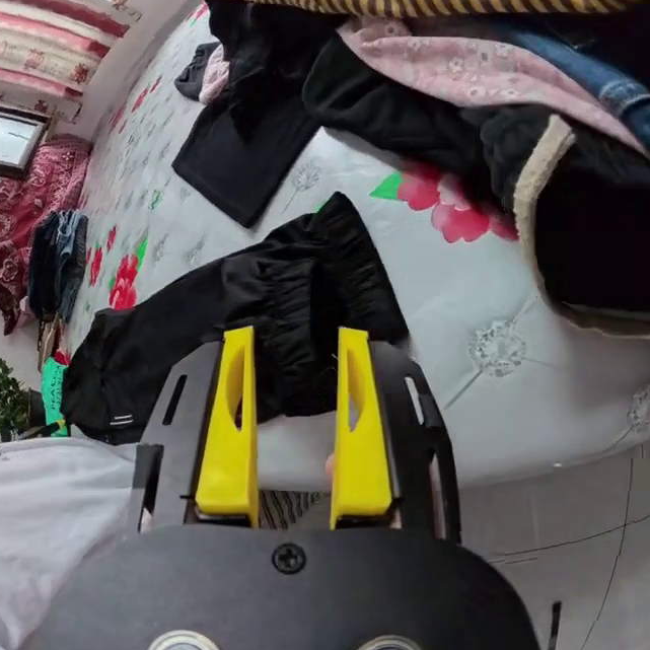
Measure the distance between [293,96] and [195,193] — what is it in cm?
20.8

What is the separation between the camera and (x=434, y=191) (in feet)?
0.677

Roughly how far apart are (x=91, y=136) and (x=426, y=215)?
237.7cm

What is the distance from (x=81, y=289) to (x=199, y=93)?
853 mm

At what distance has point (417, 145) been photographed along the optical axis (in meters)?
0.193

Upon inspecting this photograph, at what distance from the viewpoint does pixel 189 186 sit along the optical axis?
40.5 cm

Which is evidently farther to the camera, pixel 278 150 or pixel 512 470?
pixel 278 150

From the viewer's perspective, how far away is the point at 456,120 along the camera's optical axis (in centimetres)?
14.9

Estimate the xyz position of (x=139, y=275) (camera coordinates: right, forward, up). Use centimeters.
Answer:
(-35.5, 46.9, 10.1)

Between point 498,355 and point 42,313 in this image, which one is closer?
point 498,355

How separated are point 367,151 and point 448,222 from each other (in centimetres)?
10.7

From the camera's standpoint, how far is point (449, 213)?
0.199 m

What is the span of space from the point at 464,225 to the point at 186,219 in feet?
1.267

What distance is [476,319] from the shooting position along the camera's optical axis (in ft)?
0.591

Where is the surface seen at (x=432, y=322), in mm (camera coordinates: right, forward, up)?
(77, 197, 2)

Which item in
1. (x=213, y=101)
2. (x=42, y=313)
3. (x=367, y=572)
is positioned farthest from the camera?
(x=42, y=313)

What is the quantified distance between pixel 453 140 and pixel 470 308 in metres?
0.113

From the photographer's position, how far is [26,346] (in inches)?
46.34

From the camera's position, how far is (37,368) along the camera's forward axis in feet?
3.955

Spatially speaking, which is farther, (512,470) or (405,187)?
(405,187)

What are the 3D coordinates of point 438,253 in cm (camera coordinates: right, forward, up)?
(8.5, 20.1, 5.3)

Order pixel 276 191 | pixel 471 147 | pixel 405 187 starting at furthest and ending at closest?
pixel 276 191
pixel 405 187
pixel 471 147

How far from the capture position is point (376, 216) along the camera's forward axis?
231 millimetres
